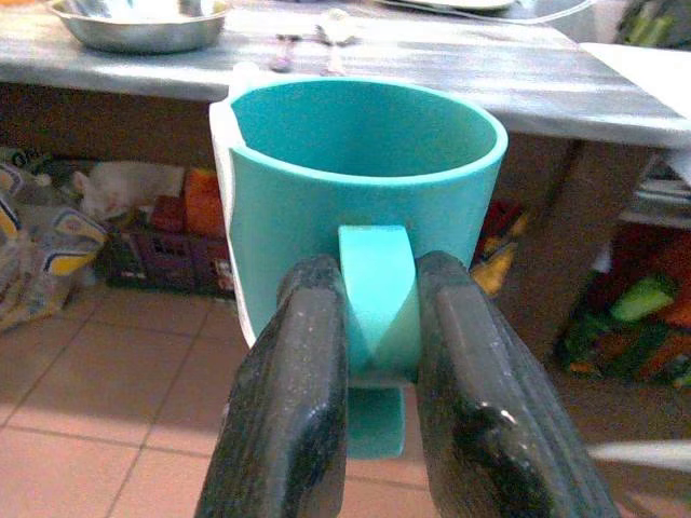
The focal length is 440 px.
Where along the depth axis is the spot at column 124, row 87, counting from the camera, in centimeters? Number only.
34.9
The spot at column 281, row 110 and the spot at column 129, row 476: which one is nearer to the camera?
spot at column 281, row 110
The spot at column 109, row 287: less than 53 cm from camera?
No.
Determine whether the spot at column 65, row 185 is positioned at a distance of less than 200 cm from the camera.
Yes.
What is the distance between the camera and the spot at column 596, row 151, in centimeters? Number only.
34.3
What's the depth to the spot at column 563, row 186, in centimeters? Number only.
37.1
